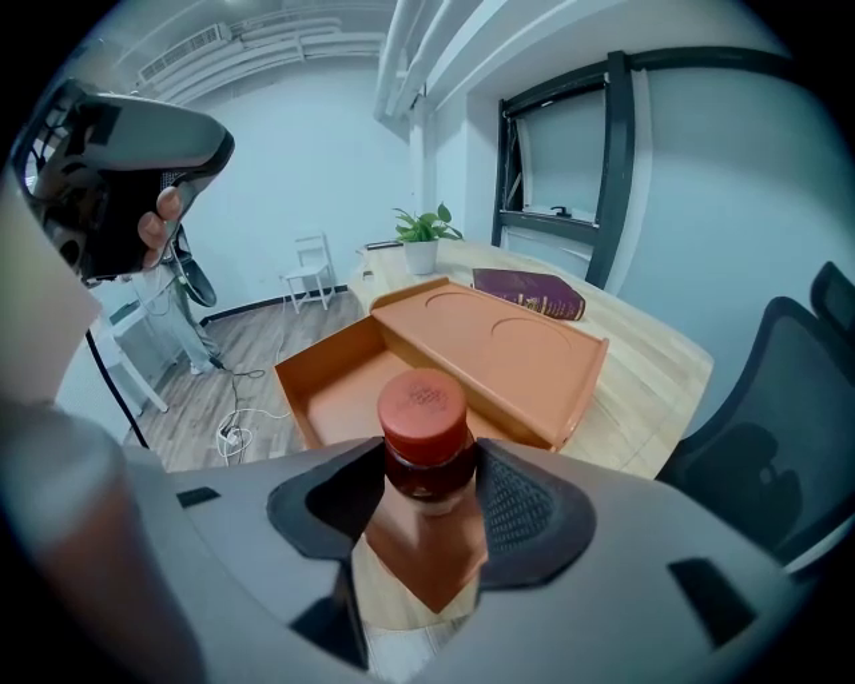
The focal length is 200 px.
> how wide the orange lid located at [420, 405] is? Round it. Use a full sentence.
A grasp on the orange lid located at [420, 405] requires a jaw opening of about 4 centimetres.
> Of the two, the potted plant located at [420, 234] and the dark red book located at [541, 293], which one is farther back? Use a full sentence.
From the camera's viewpoint, the farther of the potted plant located at [420, 234] and the dark red book located at [541, 293] is the potted plant.
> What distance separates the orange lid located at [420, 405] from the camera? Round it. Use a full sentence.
The orange lid located at [420, 405] is at a depth of 8 centimetres.
